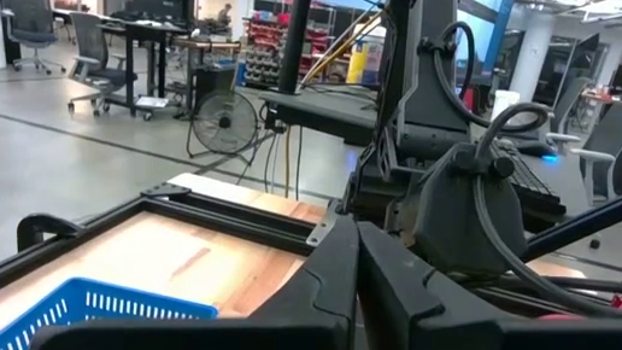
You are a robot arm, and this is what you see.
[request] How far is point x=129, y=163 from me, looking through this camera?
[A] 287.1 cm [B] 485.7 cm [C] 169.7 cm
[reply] A
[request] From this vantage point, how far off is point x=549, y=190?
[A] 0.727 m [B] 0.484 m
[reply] A
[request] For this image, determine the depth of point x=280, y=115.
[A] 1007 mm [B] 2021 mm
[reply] A
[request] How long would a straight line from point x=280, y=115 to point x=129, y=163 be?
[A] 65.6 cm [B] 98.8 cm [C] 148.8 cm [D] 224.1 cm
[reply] D
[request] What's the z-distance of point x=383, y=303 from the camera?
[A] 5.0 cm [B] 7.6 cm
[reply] B
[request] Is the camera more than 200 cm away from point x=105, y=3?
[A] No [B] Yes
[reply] B
